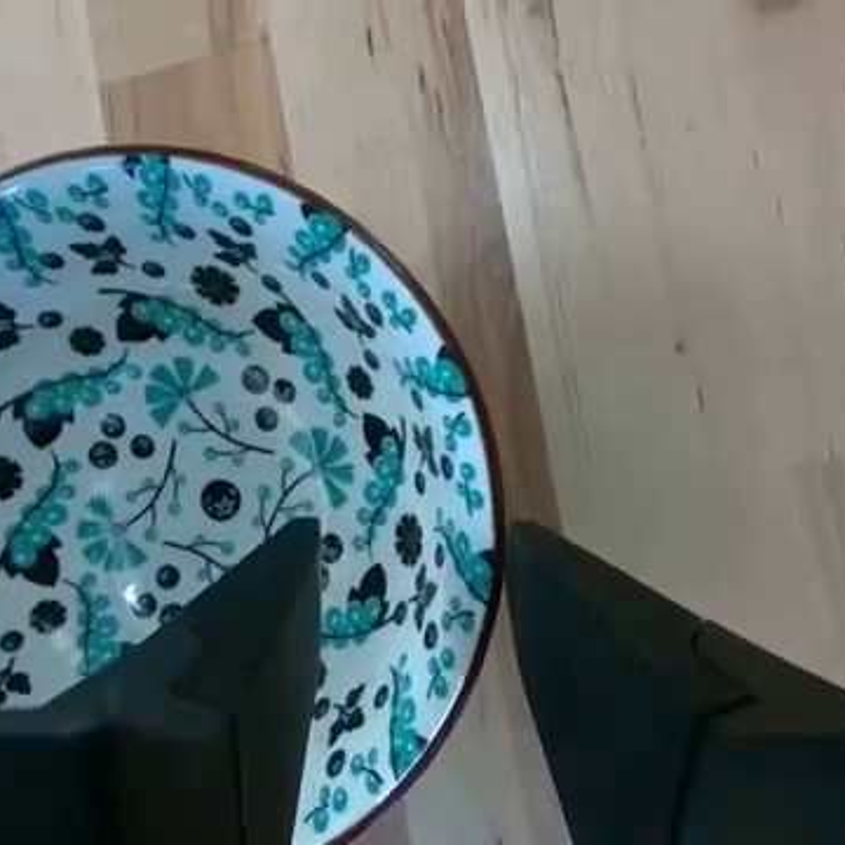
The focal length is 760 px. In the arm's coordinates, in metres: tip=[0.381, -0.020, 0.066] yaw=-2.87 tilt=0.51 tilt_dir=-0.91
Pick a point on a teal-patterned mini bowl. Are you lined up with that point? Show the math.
Teal-patterned mini bowl: pixel (142, 480)
Going straight down, the gripper lands at: (436, 557)
Gap right in the picture: about -0.068 m
Gap up in the picture: about 0.015 m
Picture right, in the arm's axes = (cos(yaw), sin(yaw)) = (cos(-2.87), sin(-2.87)) = (-0.963, -0.268)
Picture up, in the arm's axes = (-sin(yaw), cos(yaw)) = (0.268, -0.963)
Move = gap right * picture right + gap up * picture up = -0.068 * (-0.963, -0.268) + 0.015 * (0.268, -0.963) = (0.070, 0.004) m
Target = tip + move = (0.381, -0.020) + (0.070, 0.004) = (0.451, -0.016) m
Length of the move = sqrt(0.070^2 + 0.004^2) = 0.070 m
Lined up (within 0.02 m)? 0.070 >= 0.02, so no
